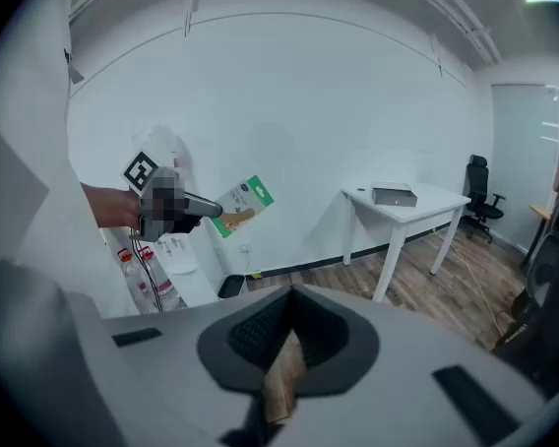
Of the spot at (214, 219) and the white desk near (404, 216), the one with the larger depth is the white desk near (404, 216).
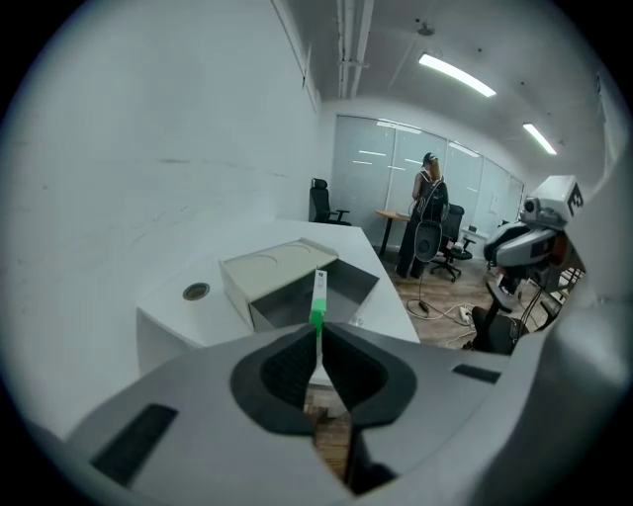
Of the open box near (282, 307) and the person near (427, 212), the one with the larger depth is the person.
